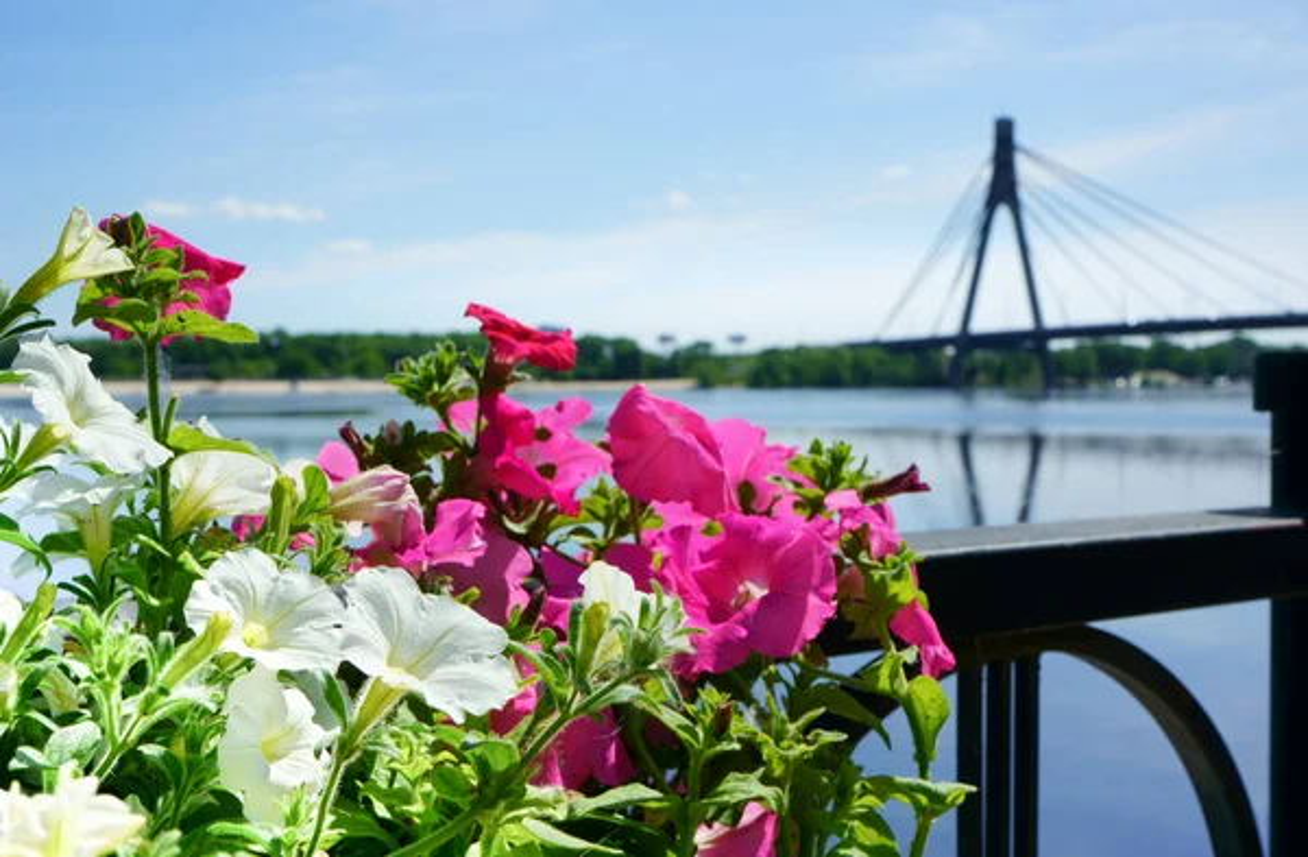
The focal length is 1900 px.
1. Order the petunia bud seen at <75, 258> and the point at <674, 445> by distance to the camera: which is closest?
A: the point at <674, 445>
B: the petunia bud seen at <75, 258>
B
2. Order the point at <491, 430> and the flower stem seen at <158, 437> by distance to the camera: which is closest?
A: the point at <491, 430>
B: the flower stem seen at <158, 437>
B
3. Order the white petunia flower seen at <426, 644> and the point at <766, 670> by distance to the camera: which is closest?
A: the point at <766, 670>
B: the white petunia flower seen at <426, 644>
B
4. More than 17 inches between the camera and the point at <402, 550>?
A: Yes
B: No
A
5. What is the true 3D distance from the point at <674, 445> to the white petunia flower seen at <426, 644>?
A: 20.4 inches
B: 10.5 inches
B
